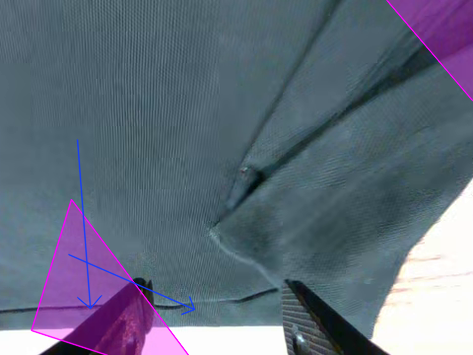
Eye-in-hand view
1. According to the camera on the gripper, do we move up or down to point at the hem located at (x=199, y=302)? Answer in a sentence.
To be aimed dead at the hem located at (x=199, y=302), I should move in my camera view down.
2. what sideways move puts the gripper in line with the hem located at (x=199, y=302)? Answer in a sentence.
The off-center distance of the hem located at (x=199, y=302) from the gripper centerline is 8 millimetres left.
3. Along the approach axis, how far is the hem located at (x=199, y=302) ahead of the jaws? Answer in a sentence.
Along where the gripper points, the separation between its tips and the hem located at (x=199, y=302) is 40 millimetres.
